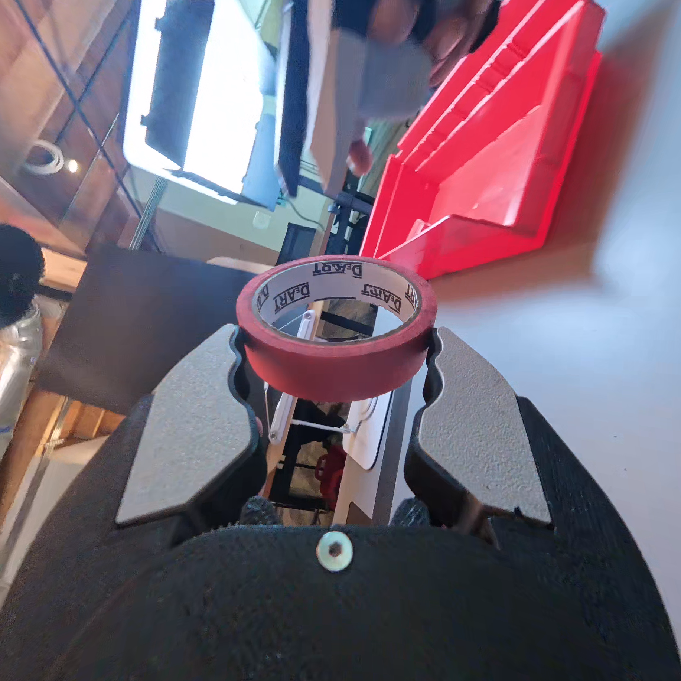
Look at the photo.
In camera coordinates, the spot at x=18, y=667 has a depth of 39 mm.
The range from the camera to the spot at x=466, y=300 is 371 mm.
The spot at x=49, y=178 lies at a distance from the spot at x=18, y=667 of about 4674 mm.
